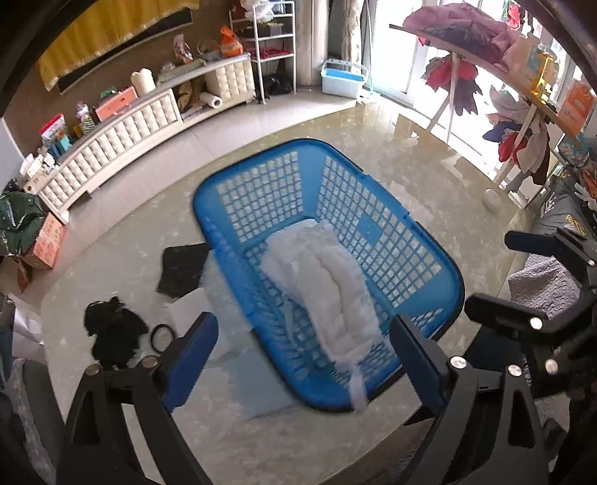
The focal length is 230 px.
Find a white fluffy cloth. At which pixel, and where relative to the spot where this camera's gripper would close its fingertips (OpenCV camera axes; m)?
(328,283), offset (0.029, 0.000, 0.109)

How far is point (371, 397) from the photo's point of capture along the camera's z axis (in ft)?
0.431

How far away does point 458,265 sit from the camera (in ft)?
1.041

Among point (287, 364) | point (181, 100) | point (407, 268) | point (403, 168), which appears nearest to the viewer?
point (287, 364)

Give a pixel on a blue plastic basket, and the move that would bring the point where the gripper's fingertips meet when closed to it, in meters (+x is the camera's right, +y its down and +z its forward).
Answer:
(372, 238), offset (0.081, -0.048, 0.121)

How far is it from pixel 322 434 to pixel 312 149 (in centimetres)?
35.6

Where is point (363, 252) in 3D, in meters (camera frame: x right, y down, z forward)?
(0.076, 0.002, 0.273)

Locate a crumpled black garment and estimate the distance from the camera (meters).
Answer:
[112,328], 0.239 meters

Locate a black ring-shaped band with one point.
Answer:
(162, 337)

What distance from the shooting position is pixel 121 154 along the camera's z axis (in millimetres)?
994

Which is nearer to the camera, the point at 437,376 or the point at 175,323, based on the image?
the point at 437,376

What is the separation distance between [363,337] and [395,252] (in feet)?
0.314

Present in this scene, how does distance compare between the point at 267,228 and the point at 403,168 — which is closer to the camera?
the point at 267,228

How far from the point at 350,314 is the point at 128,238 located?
0.424 m

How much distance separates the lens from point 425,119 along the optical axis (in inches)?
54.39

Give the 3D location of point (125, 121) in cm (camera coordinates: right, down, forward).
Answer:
(-102.5, -75.1, 87.1)

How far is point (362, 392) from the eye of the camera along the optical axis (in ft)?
0.435

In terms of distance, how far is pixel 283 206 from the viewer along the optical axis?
0.312 m

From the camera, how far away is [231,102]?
1.302 metres

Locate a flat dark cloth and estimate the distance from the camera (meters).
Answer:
[182, 267], 0.321 meters

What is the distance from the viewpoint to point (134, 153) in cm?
105.1

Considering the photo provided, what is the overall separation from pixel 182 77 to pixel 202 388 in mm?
1508
